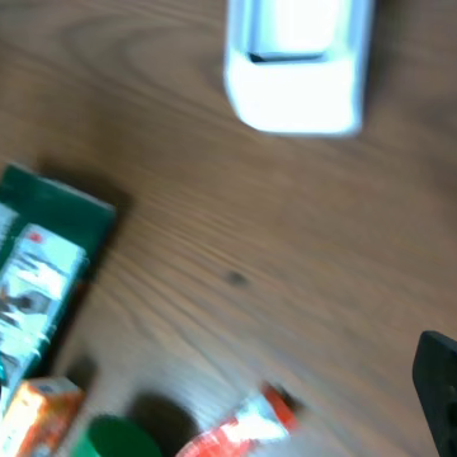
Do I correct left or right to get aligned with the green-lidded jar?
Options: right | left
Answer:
left
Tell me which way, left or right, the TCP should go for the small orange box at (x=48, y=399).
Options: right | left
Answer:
left
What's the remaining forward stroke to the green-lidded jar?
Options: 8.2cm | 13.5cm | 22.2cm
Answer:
13.5cm
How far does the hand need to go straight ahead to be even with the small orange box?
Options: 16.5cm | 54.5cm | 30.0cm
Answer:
16.5cm
